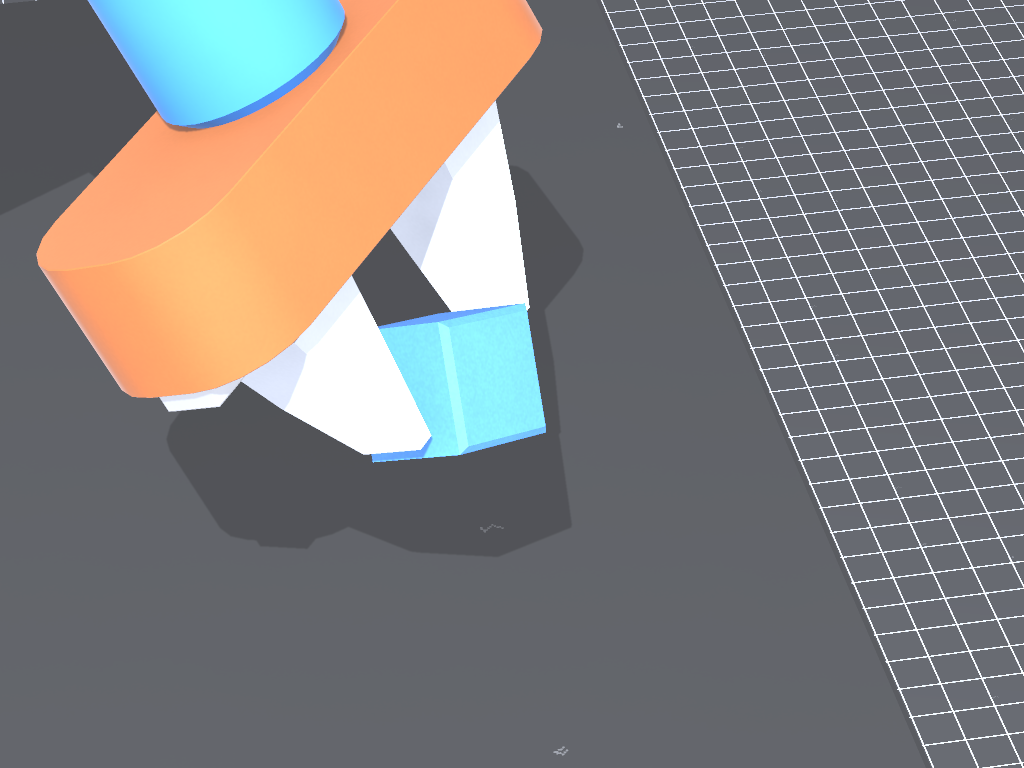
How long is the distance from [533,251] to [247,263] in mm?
320

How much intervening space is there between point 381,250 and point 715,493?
14.1 cm

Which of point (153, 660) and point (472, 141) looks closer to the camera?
point (472, 141)

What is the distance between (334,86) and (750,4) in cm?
179.0

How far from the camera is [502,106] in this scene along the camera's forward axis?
1047 millimetres

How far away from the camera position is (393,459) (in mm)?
740

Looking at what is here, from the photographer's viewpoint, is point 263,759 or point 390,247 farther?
point 390,247

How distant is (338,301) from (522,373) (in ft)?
0.180

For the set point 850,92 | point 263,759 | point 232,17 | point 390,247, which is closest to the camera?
point 232,17

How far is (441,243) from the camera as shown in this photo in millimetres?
747

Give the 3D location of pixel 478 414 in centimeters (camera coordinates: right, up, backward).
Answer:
(-0.7, -0.6, -73.1)

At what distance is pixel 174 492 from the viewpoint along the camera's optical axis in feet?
2.943

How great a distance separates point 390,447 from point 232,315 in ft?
0.225

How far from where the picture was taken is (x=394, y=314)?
960 millimetres

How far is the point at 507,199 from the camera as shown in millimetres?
747

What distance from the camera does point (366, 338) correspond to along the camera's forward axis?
2.332 feet

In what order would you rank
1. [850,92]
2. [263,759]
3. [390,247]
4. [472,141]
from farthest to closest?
[850,92]
[390,247]
[263,759]
[472,141]

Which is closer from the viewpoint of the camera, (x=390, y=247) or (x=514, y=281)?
(x=514, y=281)

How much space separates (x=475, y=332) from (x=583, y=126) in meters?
0.314

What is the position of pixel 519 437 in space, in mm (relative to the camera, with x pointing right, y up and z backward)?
(2, -11, -741)

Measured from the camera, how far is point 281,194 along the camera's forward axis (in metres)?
0.678

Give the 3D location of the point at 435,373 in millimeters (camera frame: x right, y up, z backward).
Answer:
(-16, 2, -729)

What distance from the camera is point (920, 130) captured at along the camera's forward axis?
2.324 meters
